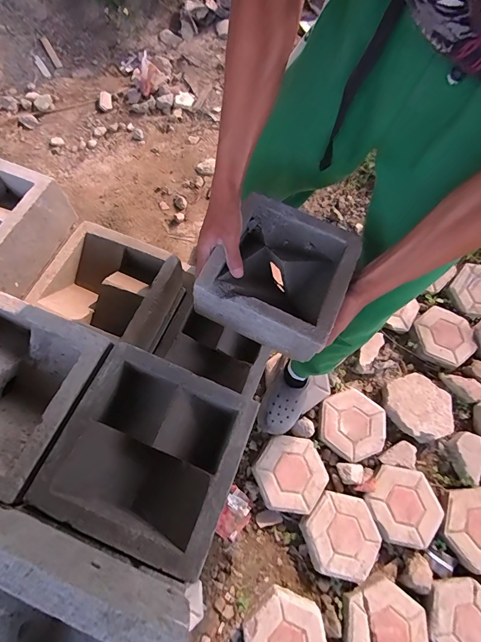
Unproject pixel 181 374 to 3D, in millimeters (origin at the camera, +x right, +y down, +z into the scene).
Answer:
(-77, 68, 430)

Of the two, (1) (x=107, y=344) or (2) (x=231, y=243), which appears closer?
(1) (x=107, y=344)

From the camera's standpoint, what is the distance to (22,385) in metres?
0.433

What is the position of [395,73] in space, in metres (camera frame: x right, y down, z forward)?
(0.193, -0.310, 0.424)

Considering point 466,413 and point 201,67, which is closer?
point 466,413

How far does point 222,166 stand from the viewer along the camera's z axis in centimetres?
45.5

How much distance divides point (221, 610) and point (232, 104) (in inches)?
44.26

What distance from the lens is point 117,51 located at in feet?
5.145

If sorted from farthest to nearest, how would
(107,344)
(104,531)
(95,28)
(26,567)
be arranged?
(95,28) → (107,344) → (104,531) → (26,567)

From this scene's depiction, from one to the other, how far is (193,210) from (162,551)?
1.229m

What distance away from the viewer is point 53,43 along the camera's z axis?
1.515m

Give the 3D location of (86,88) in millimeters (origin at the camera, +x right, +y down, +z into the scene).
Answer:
(-727, -1094, 1522)

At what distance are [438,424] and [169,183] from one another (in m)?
1.317

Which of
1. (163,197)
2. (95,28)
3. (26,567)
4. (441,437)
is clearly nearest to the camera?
(26,567)

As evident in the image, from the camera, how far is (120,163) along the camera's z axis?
1.402 m

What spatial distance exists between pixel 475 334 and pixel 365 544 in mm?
766

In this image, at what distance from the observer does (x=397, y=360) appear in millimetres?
1206

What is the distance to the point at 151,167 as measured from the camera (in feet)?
4.661

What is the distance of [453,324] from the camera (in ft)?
3.957

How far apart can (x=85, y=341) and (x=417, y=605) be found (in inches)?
42.49

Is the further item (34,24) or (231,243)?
(34,24)

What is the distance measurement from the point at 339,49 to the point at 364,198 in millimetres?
991

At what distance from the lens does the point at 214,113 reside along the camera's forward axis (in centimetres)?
151.2
